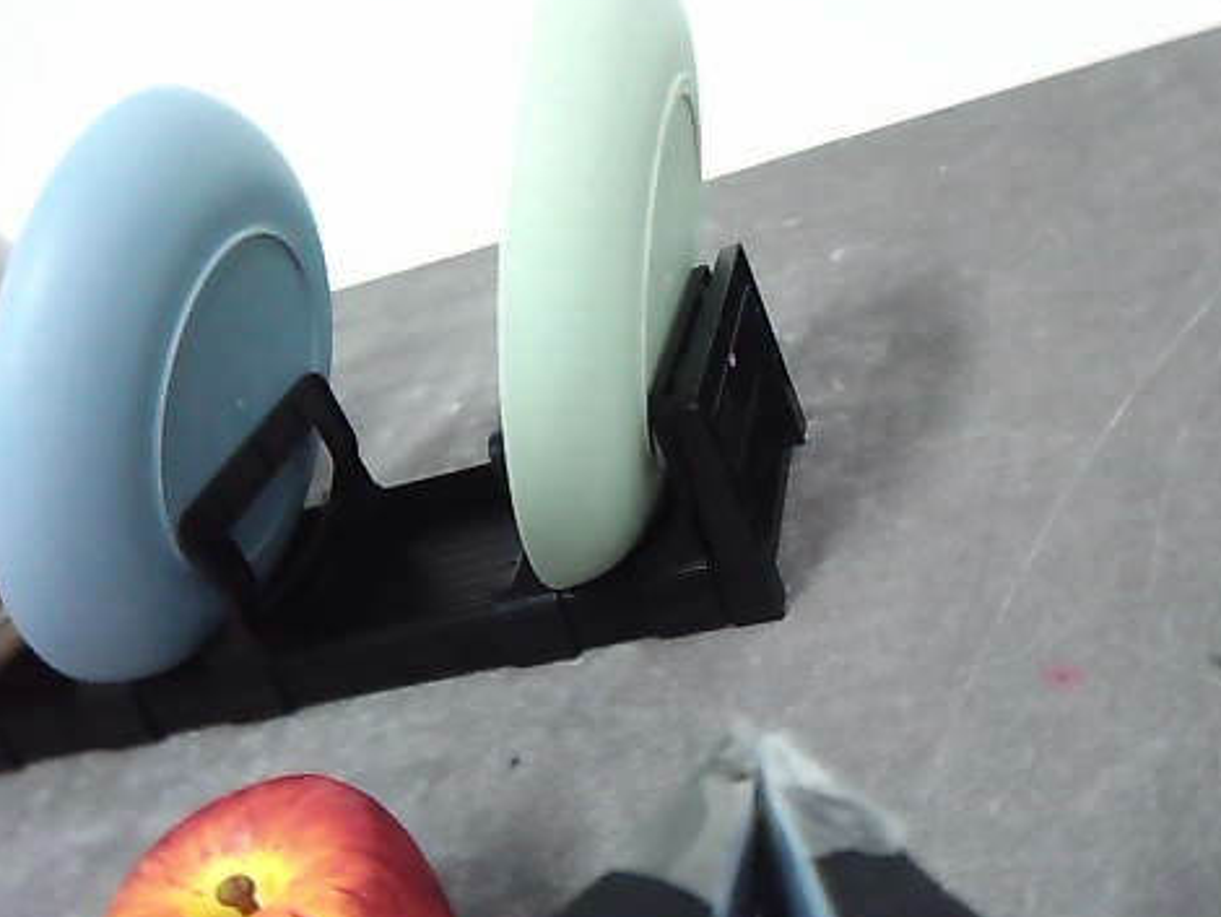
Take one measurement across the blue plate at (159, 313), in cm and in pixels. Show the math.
True size ≈ 18.1 cm
Edges: (31, 645), (246, 124)
Size in pixels = √((246 - 31)² + (645 - 124)²) = 564 px
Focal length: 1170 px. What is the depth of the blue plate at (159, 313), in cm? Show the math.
Depth = focal length · true size / size in pixels = 1170 · 18.1 / 564 = 37.5 cm
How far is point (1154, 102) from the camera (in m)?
0.618
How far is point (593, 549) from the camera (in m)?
0.337
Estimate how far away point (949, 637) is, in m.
0.332
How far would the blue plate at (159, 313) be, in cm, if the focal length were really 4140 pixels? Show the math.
Depth = focal length · true size / size in pixels = 4140 · 18.1 / 564 = 132.9 cm
